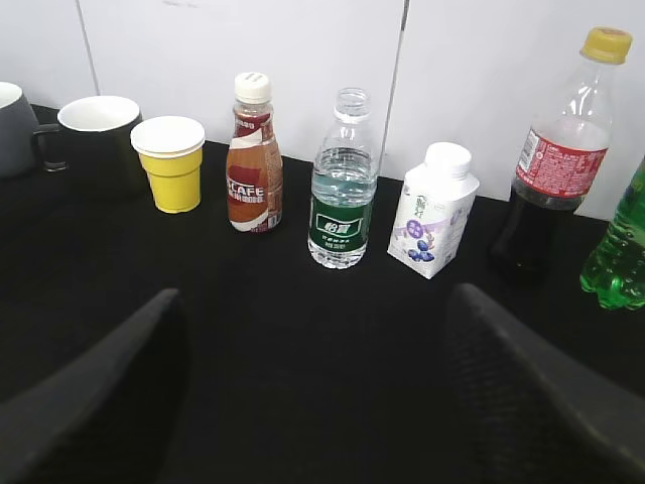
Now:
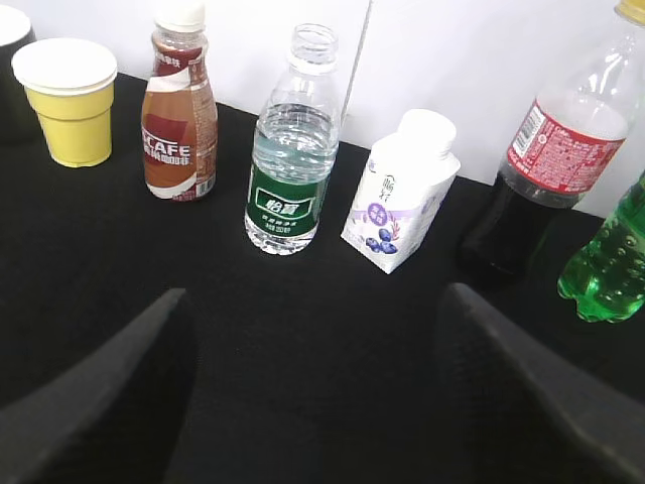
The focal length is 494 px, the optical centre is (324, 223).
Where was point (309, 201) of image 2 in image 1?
[358, 221]
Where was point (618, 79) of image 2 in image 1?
[592, 103]
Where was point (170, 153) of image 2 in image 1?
[249, 194]
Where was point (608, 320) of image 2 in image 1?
[627, 307]
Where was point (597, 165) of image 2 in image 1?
[587, 172]
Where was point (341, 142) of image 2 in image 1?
[380, 177]
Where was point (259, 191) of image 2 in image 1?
[318, 216]
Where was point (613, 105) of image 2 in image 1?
[593, 122]
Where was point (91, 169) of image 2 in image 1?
[186, 214]
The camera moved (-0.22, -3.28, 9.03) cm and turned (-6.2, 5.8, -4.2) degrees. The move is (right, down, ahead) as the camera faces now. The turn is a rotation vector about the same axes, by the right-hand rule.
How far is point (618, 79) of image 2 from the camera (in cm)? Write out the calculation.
Match in image 1: (592, 103)
Lens distortion: small
Without the rotation = (592, 103) rotated by (6.2, -5.8, 4.2) degrees = (547, 70)
Disparity in x = 547 − 618 = -71 px
Pixels from centre = 547 − 324 = 223 px
Depth = (focal length × move right − pixels from centre × move ahead) / disparity = (494 × (-0.22) − 223 × 9.03) / (-71) = (-108.68 − 2013.69) / (-71) = -2122.37 / (-71) = 29.9 cm
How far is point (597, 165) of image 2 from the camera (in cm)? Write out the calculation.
Match in image 1: (587, 172)
Lens distortion: small
Without the rotation = (587, 172) rotated by (6.2, -5.8, 4.2) degrees = (534, 138)
Disparity in x = 534 − 597 = -63 px
Pixels from centre = 534 − 324 = 210 px
Depth = (focal length × move right − pixels from centre × move ahead) / disparity = (494 × (-0.22) − 210 × 9.03) / (-63) = (-108.68 − 1896.3) / (-63) = -2004.98 / (-63) = 31.8 cm
